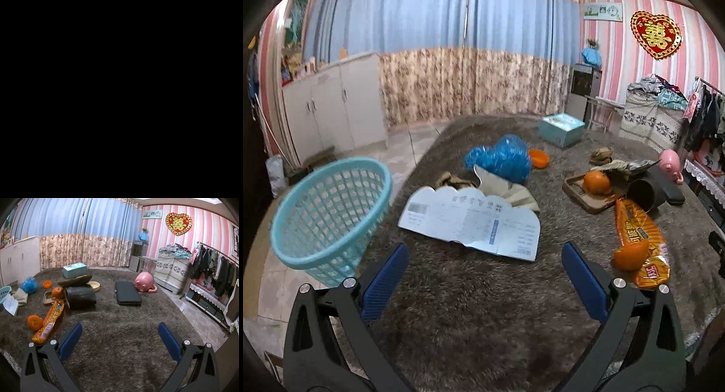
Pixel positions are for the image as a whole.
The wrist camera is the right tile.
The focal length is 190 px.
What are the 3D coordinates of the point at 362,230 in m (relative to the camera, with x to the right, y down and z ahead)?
(-0.141, 0.044, 0.180)

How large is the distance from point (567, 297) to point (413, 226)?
0.167 m

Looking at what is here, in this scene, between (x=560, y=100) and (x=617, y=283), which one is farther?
(x=560, y=100)

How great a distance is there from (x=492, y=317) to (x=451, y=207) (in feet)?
0.360

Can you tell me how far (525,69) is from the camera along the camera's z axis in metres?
2.183

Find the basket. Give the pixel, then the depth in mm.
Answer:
[327,211], 309 mm

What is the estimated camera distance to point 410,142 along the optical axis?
1.658 metres

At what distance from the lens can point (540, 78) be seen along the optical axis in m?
2.330

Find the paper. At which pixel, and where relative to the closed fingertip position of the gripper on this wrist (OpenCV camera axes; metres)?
(472, 223), offset (-0.010, -0.006, 0.041)

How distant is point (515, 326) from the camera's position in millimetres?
116

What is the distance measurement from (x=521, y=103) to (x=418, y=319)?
286.0 cm

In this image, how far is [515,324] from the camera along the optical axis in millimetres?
118

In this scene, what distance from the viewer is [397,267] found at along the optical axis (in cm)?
9.0

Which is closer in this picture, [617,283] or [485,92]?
[617,283]

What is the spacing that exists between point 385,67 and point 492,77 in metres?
1.358

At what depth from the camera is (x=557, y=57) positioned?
84.00 inches

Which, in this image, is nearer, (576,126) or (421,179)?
(421,179)

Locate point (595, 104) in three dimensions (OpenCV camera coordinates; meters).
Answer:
(1.641, -1.300, 2.157)

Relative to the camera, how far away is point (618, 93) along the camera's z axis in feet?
6.337
